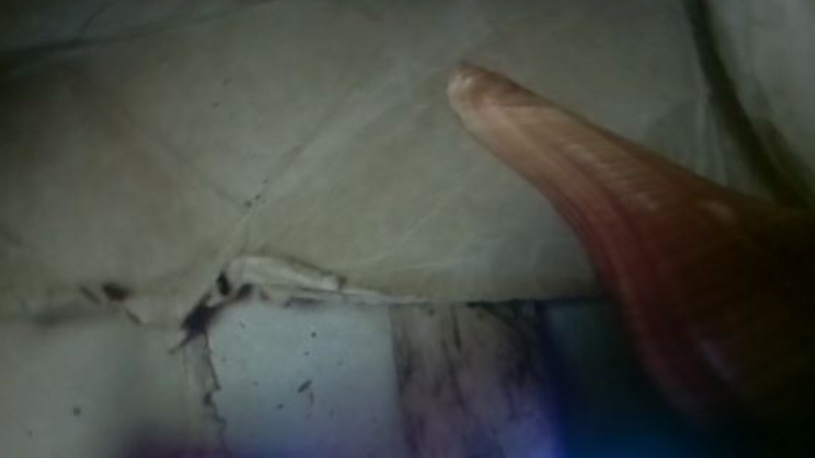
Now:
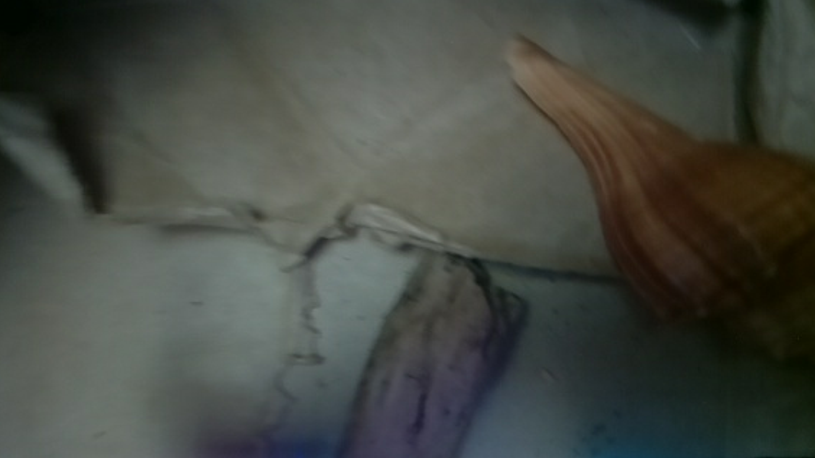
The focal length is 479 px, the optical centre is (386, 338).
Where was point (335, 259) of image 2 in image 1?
[231, 328]
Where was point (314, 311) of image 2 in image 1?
[214, 395]
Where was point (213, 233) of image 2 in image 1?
[91, 320]
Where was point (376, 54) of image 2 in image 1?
[246, 79]
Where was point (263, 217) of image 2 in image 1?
[126, 294]
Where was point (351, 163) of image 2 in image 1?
[232, 211]
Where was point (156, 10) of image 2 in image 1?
[11, 85]
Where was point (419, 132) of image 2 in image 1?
[307, 158]
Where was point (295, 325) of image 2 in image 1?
[194, 416]
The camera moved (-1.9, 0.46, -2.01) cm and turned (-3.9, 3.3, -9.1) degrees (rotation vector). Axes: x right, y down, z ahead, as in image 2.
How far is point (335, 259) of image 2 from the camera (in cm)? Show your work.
Same point in image 1: (231, 328)
Lens distortion: small
Without the rotation = (231, 328) rotated by (3.9, -3.3, 9.1) degrees = (205, 268)
Parallax in x = 205 - 335 = -130 px
Pixels from centre = 205 - 386 = -181 px
Depth = (focal length × move right - pixels from centre × move ahead) / parallax = (479 × (-1.9) - (-181) × (-2.01)) / (-130) = (-910.1 - 363.81) / (-130) = -1273.91 / (-130) = 9.8 cm
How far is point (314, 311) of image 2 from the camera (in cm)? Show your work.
Same point in image 1: (214, 395)
Lens distortion: small
Without the rotation = (214, 395) rotated by (3.9, -3.3, 9.1) degrees = (179, 333)
Parallax in x = 179 - 314 = -135 px
Pixels from centre = 179 - 386 = -207 px
Depth = (focal length × move right - pixels from centre × move ahead) / parallax = (479 × (-1.9) - (-207) × (-2.01)) / (-135) = (-910.1 - 416.07) / (-135) = -1326.17 / (-135) = 9.8 cm
